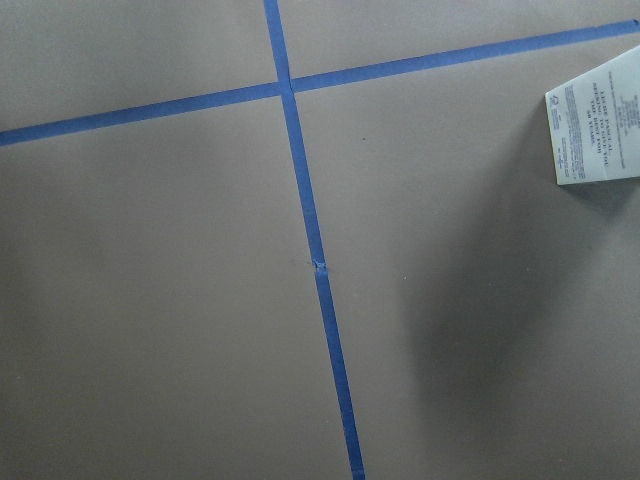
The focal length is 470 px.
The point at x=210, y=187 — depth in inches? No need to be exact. 13 inches
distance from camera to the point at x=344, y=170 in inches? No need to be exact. 14 inches
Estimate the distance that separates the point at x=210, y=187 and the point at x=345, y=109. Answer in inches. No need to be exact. 4 inches
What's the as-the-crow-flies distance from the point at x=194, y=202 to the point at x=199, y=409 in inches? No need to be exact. 6 inches
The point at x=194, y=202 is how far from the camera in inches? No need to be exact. 13 inches
